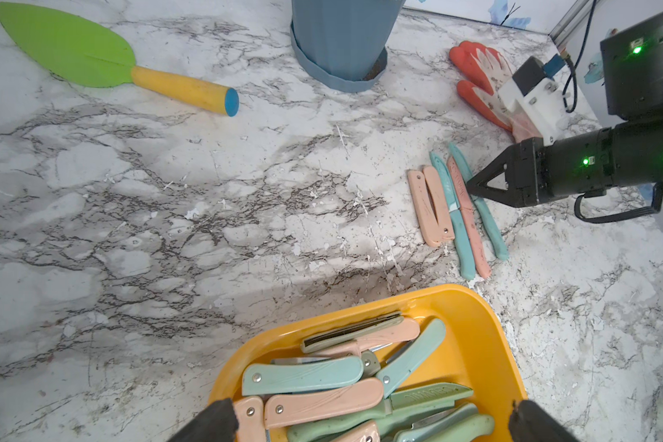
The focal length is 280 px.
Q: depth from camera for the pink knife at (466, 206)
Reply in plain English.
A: The depth is 38.1 cm.
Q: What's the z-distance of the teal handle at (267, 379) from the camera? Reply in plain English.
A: The depth is 22.0 cm.
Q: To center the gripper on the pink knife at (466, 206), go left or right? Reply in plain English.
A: That's right.
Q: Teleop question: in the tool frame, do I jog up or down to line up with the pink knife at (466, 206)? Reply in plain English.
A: For pointing at the pink knife at (466, 206), the required vertical shift in the gripper frame is down.
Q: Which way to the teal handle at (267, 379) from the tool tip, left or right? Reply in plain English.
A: My answer: left.
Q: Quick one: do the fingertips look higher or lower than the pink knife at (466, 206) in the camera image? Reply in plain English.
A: The fingertips are lower in the camera image.
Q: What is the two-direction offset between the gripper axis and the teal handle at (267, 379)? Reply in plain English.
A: Shift 7.8 cm to the left and 9.4 cm down.
